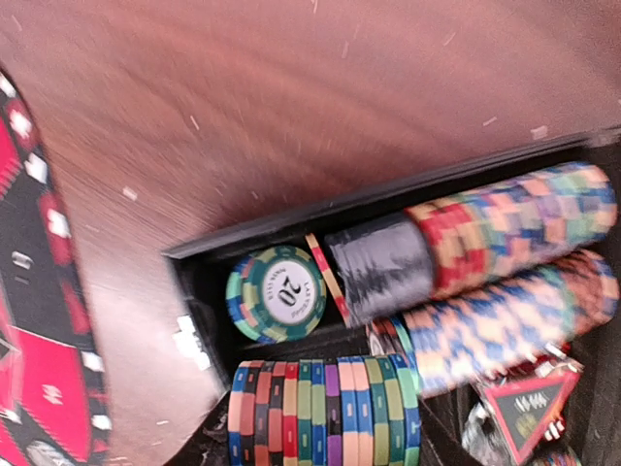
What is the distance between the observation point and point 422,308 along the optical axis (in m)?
0.13

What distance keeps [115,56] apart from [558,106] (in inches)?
10.11

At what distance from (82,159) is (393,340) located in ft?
0.64

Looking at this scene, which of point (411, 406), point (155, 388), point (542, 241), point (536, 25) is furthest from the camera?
point (155, 388)

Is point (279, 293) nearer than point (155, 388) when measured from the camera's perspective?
Yes

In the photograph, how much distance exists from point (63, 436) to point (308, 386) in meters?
0.29

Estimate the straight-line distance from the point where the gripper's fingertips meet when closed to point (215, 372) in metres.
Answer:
0.06

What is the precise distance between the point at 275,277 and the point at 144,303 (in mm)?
93

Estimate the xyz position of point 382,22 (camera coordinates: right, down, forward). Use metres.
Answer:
(0.034, -0.105, 0.143)

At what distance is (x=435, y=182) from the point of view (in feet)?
0.40

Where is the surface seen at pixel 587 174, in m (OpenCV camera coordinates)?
(0.118, -0.024, 0.108)

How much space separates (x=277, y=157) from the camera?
6.11 inches

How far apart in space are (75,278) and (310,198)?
15.7cm

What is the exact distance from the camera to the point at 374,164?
15.3 centimetres

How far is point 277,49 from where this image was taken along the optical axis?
14.8cm

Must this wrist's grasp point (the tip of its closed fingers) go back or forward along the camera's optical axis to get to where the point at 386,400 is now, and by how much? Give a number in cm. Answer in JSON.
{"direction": "back", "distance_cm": 2.0}

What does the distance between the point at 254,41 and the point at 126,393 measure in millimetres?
232

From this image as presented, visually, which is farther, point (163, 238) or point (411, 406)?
point (163, 238)

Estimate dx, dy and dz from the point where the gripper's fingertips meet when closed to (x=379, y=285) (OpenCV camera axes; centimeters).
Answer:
(2.1, -3.5, 2.4)

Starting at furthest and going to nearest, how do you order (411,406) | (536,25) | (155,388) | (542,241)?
(155,388)
(536,25)
(542,241)
(411,406)

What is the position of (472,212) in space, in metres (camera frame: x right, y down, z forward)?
(0.059, -0.007, 0.114)

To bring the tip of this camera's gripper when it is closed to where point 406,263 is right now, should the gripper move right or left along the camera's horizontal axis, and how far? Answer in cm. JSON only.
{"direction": "right", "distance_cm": 3.1}

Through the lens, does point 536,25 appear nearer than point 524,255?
No

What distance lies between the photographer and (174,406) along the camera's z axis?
179 mm

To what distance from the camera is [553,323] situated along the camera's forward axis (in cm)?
11.2

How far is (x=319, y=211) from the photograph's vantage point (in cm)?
12.4

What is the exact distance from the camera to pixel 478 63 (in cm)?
14.2
